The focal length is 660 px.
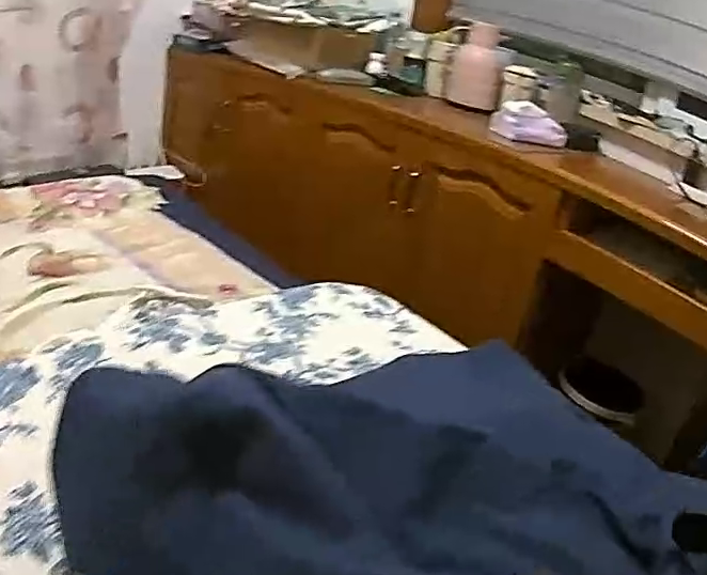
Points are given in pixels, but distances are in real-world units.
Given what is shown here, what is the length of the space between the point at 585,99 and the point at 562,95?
9.7cm

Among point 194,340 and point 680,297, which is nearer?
point 194,340

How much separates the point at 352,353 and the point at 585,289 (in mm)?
1162

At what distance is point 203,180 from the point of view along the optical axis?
2084 millimetres

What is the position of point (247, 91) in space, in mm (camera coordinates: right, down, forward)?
(-292, -575, 1839)

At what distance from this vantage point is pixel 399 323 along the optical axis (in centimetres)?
46.8

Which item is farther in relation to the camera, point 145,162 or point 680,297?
point 145,162

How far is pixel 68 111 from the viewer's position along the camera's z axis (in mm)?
1873

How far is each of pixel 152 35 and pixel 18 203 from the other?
1.025m

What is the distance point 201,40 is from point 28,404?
189.0cm

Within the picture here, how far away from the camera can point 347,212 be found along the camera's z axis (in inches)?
64.88

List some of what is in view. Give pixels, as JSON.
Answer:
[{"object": "garment", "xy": [366, 559]}]

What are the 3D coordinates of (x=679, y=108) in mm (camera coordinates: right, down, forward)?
(800, -474, 1455)

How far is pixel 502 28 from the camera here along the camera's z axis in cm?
173.5

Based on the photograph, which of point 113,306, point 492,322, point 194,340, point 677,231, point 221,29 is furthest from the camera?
point 221,29

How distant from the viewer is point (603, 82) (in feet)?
5.202

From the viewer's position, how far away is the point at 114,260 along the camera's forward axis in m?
1.069

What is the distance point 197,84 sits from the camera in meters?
2.004
